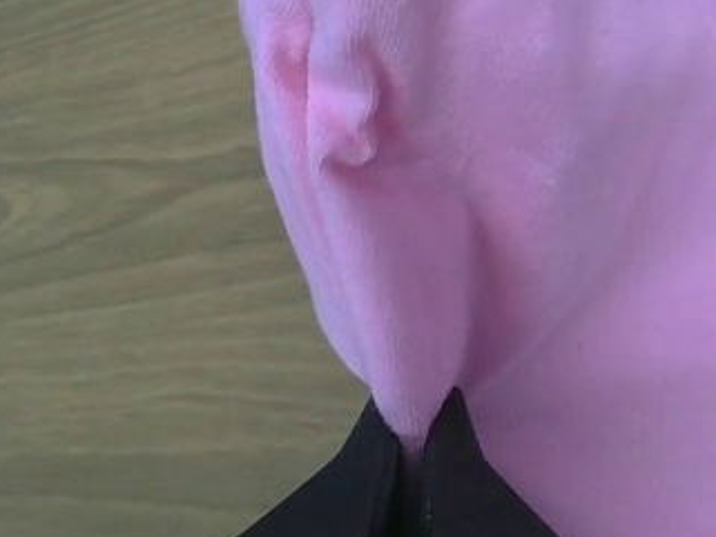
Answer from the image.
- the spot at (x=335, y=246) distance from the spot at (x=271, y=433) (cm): 14.8
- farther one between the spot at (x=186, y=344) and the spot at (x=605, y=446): spot at (x=186, y=344)
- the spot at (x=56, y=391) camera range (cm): 30.8
